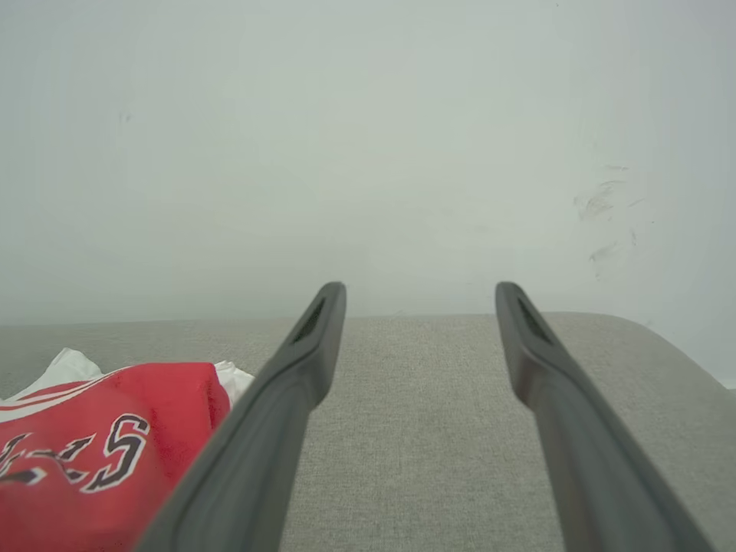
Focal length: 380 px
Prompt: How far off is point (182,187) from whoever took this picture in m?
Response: 0.618 m

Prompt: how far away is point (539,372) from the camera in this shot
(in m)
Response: 0.073 m

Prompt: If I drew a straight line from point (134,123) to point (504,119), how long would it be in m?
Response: 0.552 m

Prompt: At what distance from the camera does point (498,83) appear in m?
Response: 0.521 m

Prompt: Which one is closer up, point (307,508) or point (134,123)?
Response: Point (307,508)

